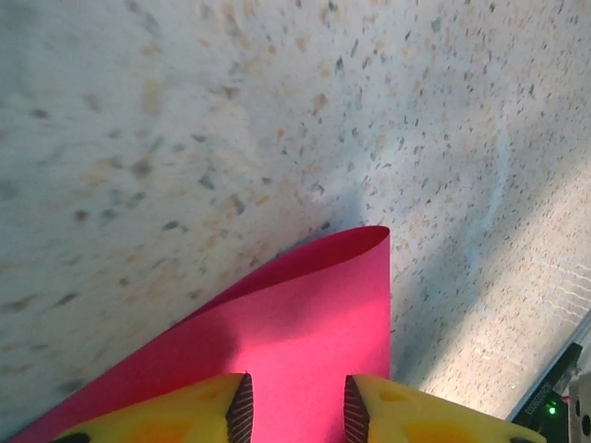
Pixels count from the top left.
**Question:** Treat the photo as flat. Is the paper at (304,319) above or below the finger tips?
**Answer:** above

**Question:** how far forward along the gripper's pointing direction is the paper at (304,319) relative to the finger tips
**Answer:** 0.7 in

